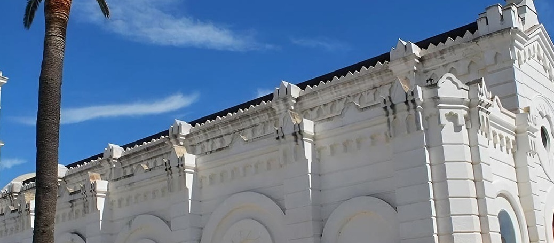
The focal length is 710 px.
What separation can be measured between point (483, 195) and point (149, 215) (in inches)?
414

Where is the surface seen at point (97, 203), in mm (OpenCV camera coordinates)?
(-5877, 2675, 22943)

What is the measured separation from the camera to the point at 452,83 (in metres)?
15.7

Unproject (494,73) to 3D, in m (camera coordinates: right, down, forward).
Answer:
(6.02, -1.32, 19.71)

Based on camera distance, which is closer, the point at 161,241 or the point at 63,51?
the point at 63,51

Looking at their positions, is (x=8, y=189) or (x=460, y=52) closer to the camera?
(x=460, y=52)

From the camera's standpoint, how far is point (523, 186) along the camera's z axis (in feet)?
56.9

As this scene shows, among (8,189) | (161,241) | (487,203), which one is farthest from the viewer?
(8,189)

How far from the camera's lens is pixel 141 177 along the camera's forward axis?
22.0 meters

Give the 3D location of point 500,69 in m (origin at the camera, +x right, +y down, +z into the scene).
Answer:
(6.17, -1.42, 19.61)

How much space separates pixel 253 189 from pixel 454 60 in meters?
7.19

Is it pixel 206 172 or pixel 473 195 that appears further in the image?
pixel 206 172

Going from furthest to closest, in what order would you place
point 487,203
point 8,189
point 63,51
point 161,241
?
point 8,189 → point 161,241 → point 63,51 → point 487,203

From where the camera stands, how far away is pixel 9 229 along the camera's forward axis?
28050mm

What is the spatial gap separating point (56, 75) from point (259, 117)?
8.95 meters

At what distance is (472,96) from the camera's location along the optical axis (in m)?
15.7

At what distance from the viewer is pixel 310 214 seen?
1683 cm

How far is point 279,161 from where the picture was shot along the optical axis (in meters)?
17.9

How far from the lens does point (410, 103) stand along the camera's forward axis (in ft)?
51.0

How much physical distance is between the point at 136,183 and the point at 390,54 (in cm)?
892

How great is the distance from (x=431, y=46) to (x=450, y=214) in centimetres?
793

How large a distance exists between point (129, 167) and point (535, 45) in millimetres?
16027

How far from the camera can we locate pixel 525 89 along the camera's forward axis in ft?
65.1
